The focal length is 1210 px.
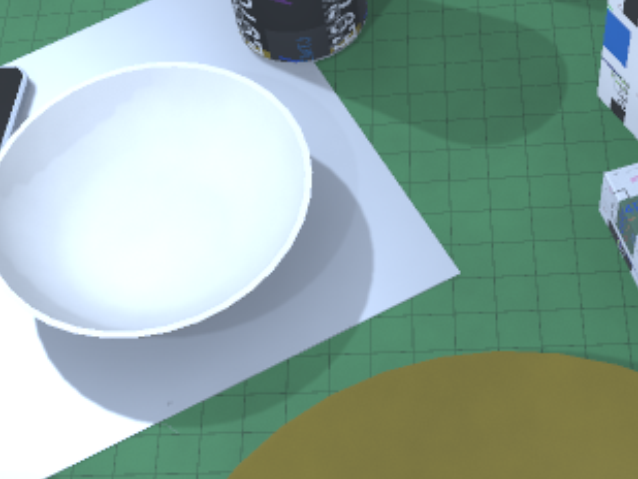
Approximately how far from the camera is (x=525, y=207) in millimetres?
544

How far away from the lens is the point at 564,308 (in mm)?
513

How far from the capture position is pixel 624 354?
49.7 cm

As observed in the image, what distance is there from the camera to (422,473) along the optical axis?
468 millimetres

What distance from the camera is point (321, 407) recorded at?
0.474 m

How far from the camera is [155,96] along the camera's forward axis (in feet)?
1.890
